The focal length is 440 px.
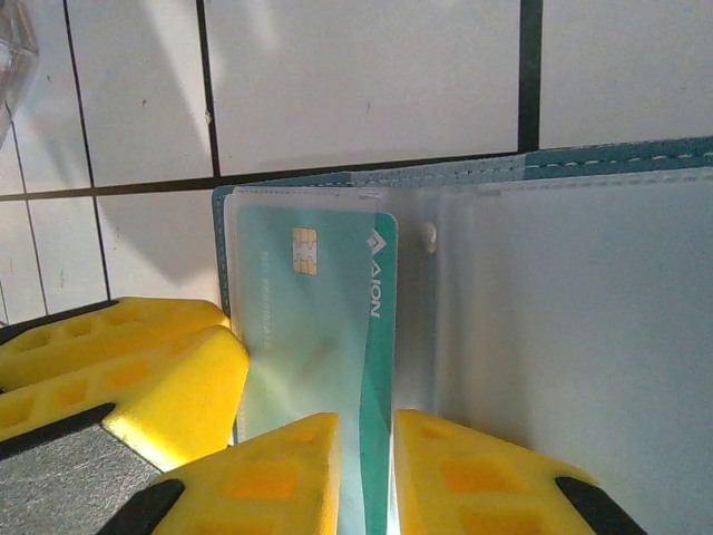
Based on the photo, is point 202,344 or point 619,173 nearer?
point 619,173

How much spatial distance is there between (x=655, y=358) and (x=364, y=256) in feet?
0.18

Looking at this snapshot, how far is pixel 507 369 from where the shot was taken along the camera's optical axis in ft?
0.28

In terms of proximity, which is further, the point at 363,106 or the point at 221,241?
the point at 221,241

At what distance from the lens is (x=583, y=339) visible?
7.7cm

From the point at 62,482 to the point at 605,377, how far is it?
108mm

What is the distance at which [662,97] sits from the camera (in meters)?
0.07

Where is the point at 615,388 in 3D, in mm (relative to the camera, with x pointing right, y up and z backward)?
(45, -20, -75)

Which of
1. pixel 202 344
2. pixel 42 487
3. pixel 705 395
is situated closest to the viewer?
pixel 705 395

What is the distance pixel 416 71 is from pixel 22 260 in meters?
0.31

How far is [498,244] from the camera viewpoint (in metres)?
0.08

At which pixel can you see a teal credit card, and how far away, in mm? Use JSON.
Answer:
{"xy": [318, 323], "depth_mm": 107}

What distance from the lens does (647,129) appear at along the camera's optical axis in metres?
0.07

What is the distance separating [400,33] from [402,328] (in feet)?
0.21

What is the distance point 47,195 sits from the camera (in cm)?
24.4

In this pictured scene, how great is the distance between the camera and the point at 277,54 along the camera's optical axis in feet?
0.39

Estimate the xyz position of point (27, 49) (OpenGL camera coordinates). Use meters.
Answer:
(-0.161, 0.109, -0.214)

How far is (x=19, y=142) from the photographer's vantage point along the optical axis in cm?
25.7
